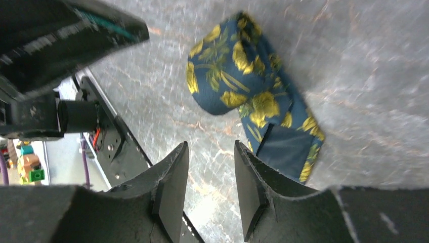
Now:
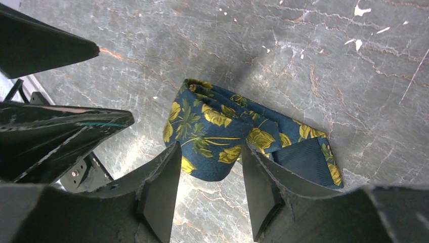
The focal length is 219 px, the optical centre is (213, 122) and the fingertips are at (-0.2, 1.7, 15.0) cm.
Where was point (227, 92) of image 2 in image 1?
[270, 48]
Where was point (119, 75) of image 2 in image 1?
[156, 48]
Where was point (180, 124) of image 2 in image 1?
[210, 47]
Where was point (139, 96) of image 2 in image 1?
[174, 65]
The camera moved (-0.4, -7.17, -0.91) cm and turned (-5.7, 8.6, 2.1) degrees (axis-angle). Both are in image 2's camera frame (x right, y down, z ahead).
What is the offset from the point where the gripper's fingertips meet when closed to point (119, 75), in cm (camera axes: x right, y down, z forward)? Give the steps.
In image 1: (156, 48)
Lens distortion: small
Without the rotation = (156, 48) rotated by (5.7, -8.6, -2.1) degrees = (113, 21)
Disparity in y = 21 - 75 = -54 px
Pixels from centre = 21 - 122 = -101 px
Depth = (focal length * move down - pixels from centre * move ahead) / disparity = (219 * (-7.17) - (-101) * (-0.91)) / (-54) = (-1570.23 - 91.91) / (-54) = -1662.14 / (-54) = 30.8 cm
Right of the camera = (x - centre x) * depth / focal length = (119 - 213) * 30.8 / 219 = -13.2 cm
Down from the camera = (y - centre y) * depth / focal length = (75 - 122) * 30.8 / 219 = -6.6 cm
From the fingertips = (right, down, depth) - fingertips = (-13.2, -6.6, 30.8) - (-0.2, 1.7, 15.0) = (-13.0, -8.3, 15.8) cm
Would closing now pinch that exact spot? no
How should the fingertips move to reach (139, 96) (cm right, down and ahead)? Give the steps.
In image 1: (174, 65)
Lens distortion: small
Without the rotation = (174, 65) rotated by (5.7, -8.6, -2.1) degrees = (134, 40)
Disparity in y = 40 - 96 = -56 px
Pixels from centre = 40 - 122 = -82 px
Depth = (focal length * move down - pixels from centre * move ahead) / disparity = (219 * (-7.17) - (-82) * (-0.91)) / (-56) = (-1570.23 - 74.62) / (-56) = -1644.85 / (-56) = 29.4 cm
Right of the camera = (x - centre x) * depth / focal length = (139 - 213) * 29.4 / 219 = -9.9 cm
Down from the camera = (y - centre y) * depth / focal length = (96 - 122) * 29.4 / 219 = -3.5 cm
From the fingertips = (right, down, depth) - fingertips = (-9.9, -3.5, 29.4) - (-0.2, 1.7, 15.0) = (-9.7, -5.2, 14.4) cm
Would closing now pinch that exact spot? no
